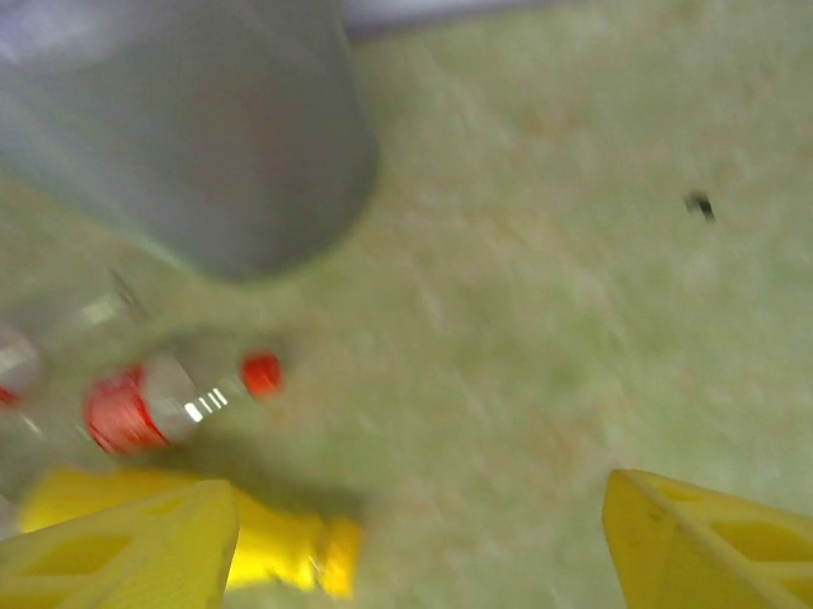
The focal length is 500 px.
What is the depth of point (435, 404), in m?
0.358
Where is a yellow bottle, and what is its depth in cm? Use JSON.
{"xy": [309, 552], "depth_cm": 30.0}
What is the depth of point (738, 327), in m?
0.339
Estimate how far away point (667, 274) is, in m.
0.358
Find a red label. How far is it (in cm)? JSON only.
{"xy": [122, 428], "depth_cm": 32.9}
